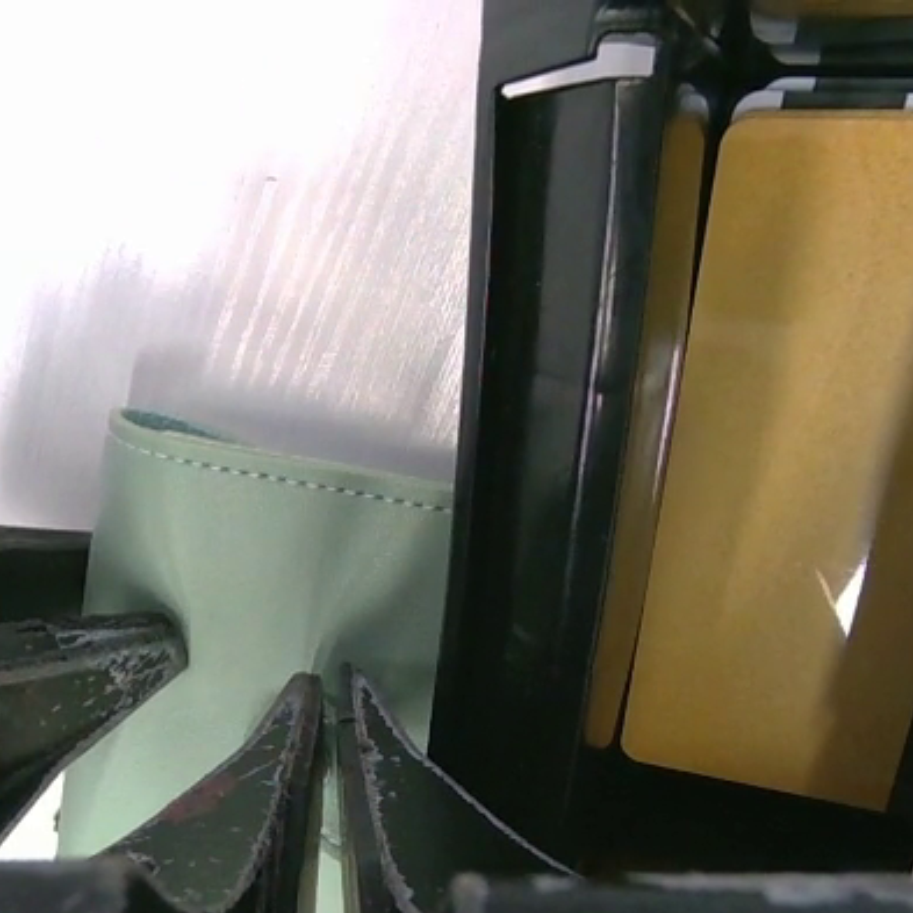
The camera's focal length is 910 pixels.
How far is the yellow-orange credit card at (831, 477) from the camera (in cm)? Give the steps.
Physical span ≈ 8.7 cm
Endpoints: (767, 785), (908, 112)
Apparent span = √((908 − 767)² + (785 − 112)²) = 688 px
Depth = focal length × physical span ÷ apparent span = 910 × 8.7 ÷ 688 = 11.5 cm
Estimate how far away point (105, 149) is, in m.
0.149
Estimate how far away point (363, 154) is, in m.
0.136
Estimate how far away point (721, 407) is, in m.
0.116
